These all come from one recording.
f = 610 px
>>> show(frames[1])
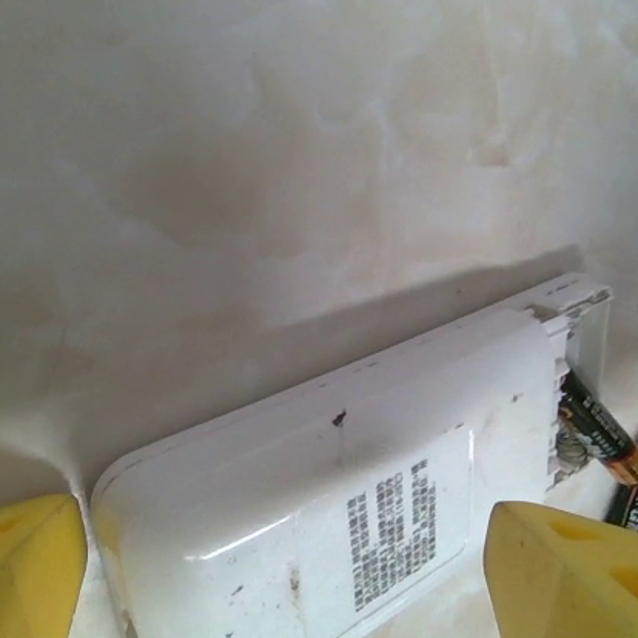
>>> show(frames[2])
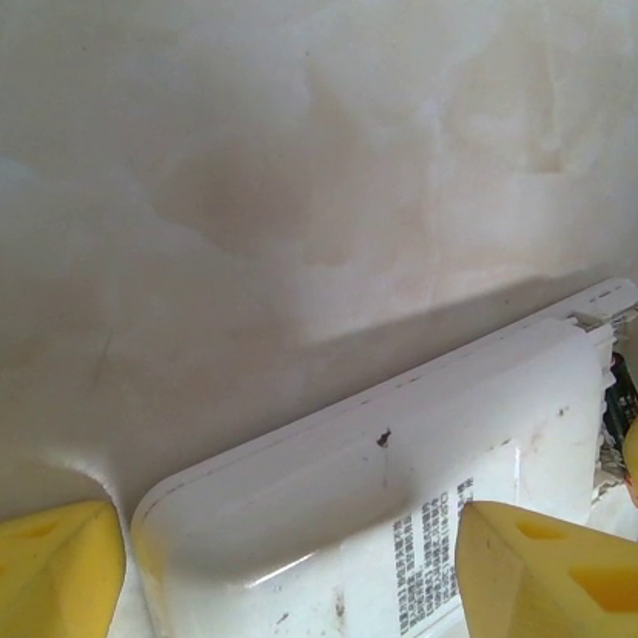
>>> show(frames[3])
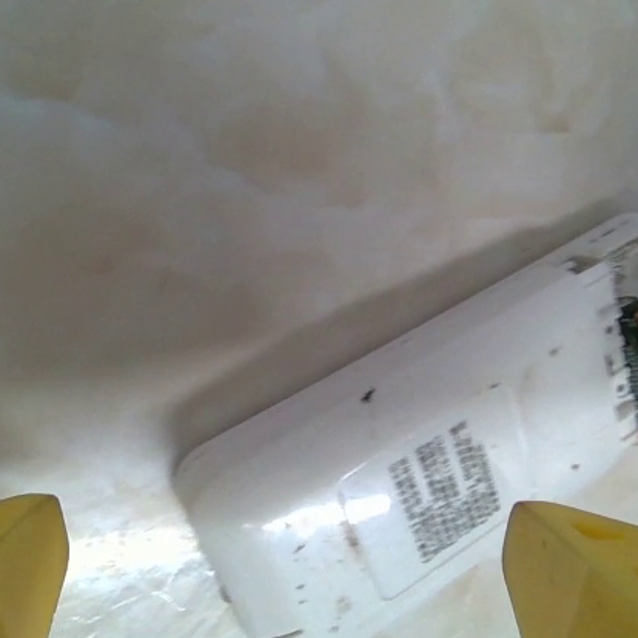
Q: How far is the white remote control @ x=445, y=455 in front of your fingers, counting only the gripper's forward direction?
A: 2.6 centimeters.
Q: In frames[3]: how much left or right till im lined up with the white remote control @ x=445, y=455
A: 3.2 centimeters right.
